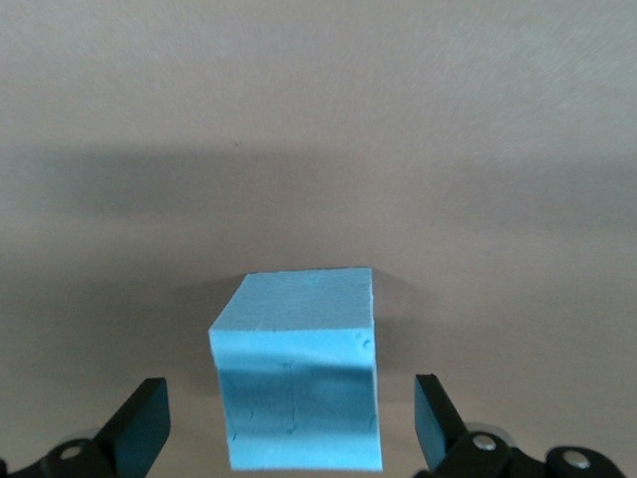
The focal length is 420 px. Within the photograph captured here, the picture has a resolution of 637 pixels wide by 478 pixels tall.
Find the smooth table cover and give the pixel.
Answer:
(318, 115)

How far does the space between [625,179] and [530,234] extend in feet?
0.142

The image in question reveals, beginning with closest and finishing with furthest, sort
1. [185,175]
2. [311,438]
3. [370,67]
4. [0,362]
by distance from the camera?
[311,438] < [370,67] < [185,175] < [0,362]

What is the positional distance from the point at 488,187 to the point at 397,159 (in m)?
0.041

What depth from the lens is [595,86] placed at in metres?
0.165

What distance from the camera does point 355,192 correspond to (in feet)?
0.611

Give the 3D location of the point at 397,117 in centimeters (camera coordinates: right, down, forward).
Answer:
(3.3, -5.1, 17.6)

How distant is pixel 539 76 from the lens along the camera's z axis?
0.166m

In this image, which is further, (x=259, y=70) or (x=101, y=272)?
(x=101, y=272)

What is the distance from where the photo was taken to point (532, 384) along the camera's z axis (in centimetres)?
20.2

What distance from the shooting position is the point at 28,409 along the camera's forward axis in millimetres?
238

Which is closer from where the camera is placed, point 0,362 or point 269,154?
point 269,154

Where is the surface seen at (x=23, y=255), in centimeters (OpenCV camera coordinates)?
(-15.0, 0.8, 21.2)

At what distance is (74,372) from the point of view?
22.8cm

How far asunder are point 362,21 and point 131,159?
0.118 m

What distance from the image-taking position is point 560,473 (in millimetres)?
93

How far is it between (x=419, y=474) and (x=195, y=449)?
18.1cm

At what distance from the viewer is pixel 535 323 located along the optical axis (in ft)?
0.637
